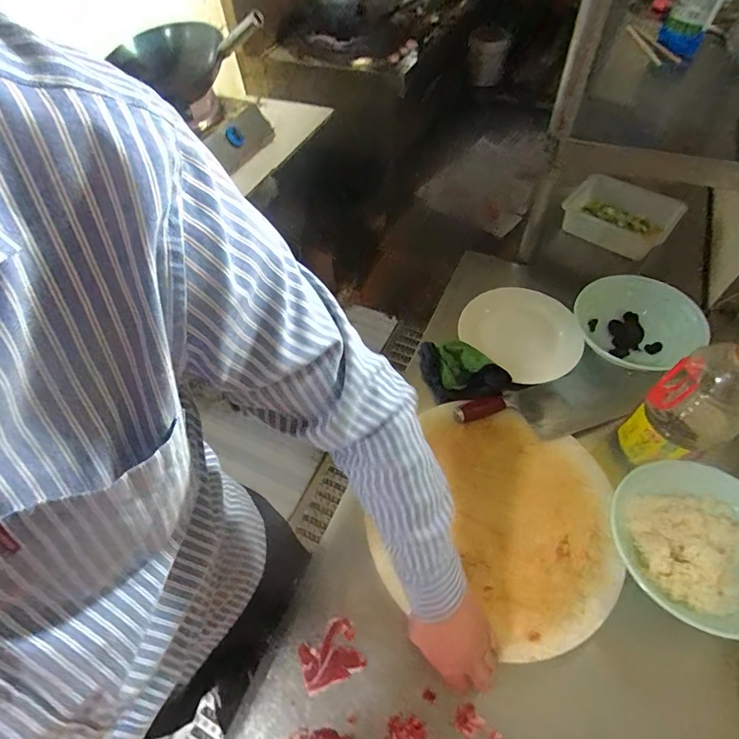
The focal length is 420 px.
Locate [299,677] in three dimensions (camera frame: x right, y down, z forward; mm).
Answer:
(-96, 422, 570)

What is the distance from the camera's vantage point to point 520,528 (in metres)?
0.64

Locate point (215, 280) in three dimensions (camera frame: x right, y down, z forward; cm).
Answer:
(-8.3, -4.8, 22.4)

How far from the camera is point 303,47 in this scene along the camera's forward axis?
170.1cm

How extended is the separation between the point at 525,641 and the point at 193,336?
22.99 inches

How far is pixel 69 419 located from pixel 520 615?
0.60 m

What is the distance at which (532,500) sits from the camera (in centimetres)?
65.9

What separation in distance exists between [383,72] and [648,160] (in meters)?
1.12

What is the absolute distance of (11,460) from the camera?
0.19 m

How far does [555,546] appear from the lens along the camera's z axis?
0.62 meters

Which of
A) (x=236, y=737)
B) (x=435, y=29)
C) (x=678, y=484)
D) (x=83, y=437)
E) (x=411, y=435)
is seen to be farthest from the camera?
(x=435, y=29)

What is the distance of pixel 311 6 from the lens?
163.7 cm

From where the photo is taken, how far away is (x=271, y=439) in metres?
1.57

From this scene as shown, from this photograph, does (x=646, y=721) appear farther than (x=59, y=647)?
Yes

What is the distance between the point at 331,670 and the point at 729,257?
1159 millimetres

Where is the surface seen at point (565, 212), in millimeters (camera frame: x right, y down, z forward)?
(565, -453, 1199)

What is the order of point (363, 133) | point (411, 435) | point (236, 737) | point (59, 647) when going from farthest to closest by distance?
point (363, 133), point (236, 737), point (411, 435), point (59, 647)

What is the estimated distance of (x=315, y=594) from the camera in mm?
662

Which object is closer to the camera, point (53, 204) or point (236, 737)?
point (53, 204)

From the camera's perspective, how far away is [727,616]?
0.53 meters

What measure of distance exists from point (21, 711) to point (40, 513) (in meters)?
0.15

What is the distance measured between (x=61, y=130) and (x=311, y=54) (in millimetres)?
1949

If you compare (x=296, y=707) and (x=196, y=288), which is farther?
(x=296, y=707)
